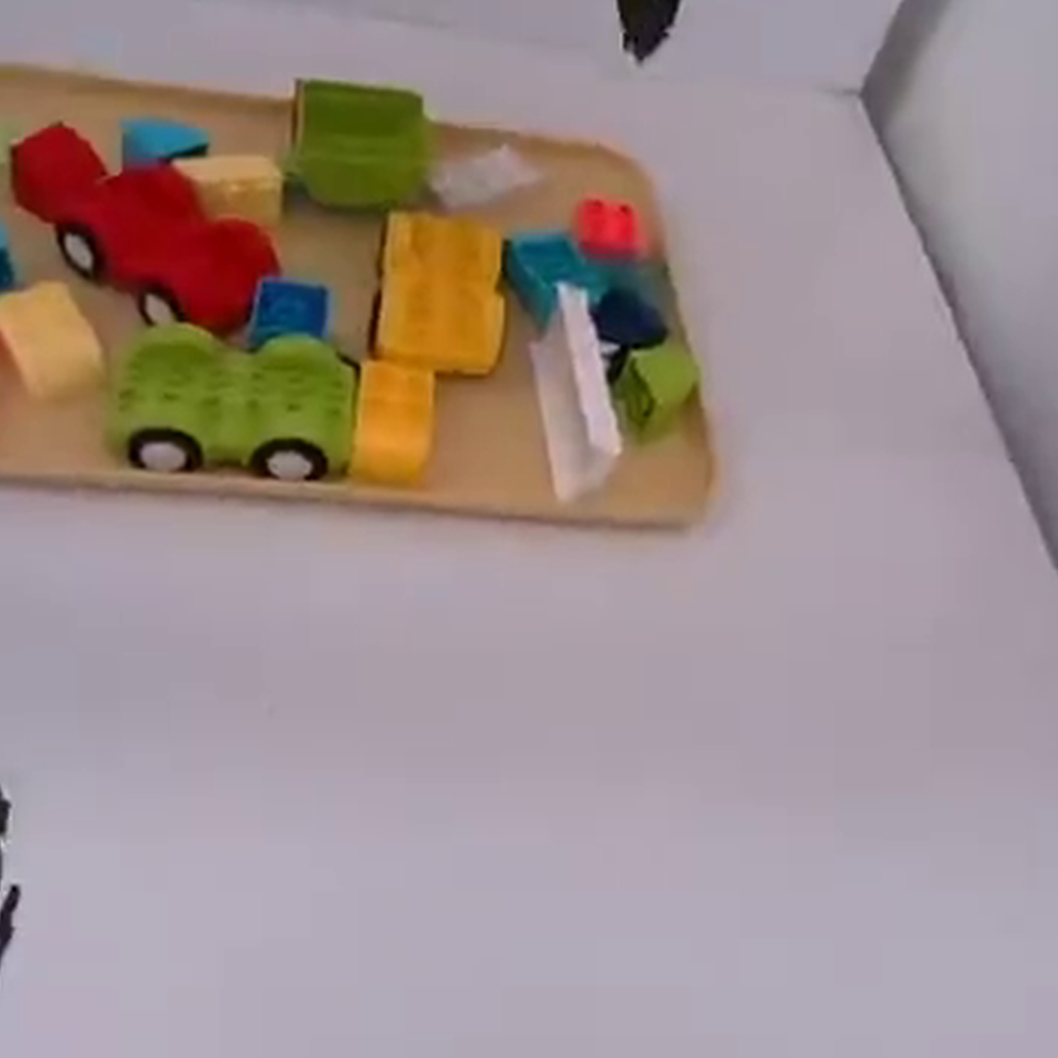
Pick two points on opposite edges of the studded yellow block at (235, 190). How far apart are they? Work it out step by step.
Actual span ≈ 3.9 cm
Edges: (198, 190), (281, 190)
Span in pixels = 281 − 198 = 83 px
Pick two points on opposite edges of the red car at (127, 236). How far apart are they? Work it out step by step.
Actual span ≈ 6.3 cm
Edges: (97, 282), (174, 169)
Span in pixels = √((174 − 97)² + (282 − 169)²) = 137 px
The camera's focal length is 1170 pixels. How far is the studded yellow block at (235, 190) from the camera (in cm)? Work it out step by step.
Depth = focal length × actual span / span in pixels = 1170 × 3.9 / 83 = 55.0 cm
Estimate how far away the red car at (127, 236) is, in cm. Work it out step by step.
Depth = focal length × actual span / span in pixels = 1170 × 6.3 / 137 = 53.8 cm
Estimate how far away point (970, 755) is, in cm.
46.5
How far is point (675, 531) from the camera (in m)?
0.510
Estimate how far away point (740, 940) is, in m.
0.392
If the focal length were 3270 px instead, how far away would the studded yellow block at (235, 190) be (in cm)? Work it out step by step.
Depth = focal length × actual span / span in pixels = 3270 × 3.9 / 83 = 153.7 cm
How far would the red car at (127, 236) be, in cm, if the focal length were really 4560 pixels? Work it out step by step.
Depth = focal length × actual span / span in pixels = 4560 × 6.3 / 137 = 209.7 cm
